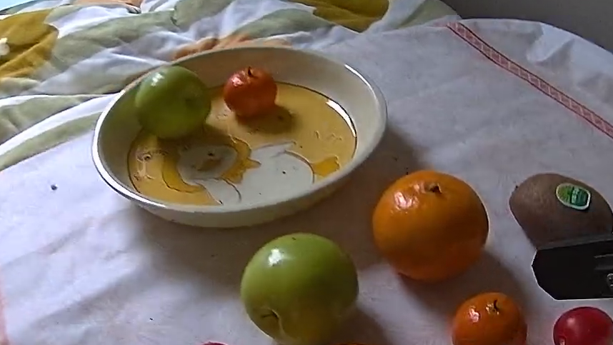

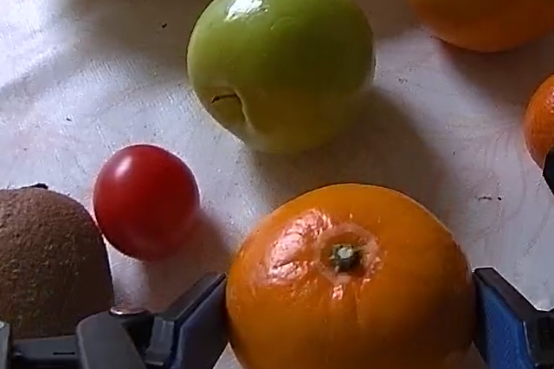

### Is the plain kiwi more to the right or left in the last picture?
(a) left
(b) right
(a)

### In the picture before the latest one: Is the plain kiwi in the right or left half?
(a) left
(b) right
(b)

